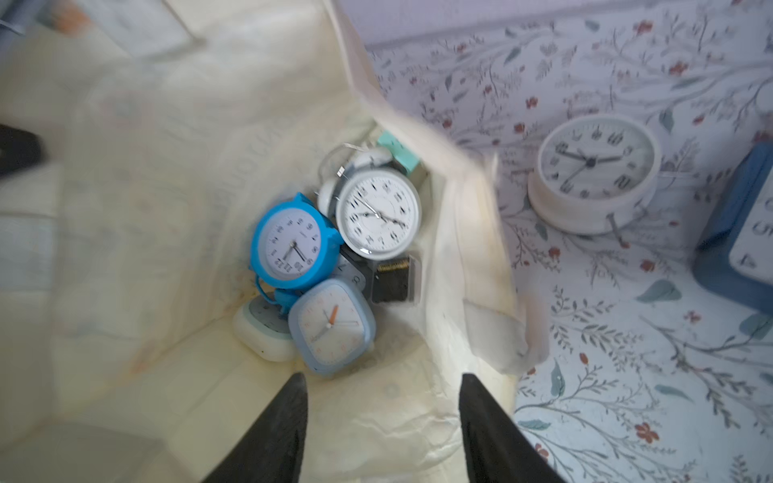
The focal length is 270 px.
How far forward along the gripper's pointing direction does the white clock at (378,215) sit relative to the gripper's fingertips (mm)? Reply in plain English. Answer: Around 165 mm forward.
what's the side-to-side gap from the fingers to the white clock at (378,215)
(Unit: mm) Reply in plain English. Answer: 6 mm to the left, more or less.
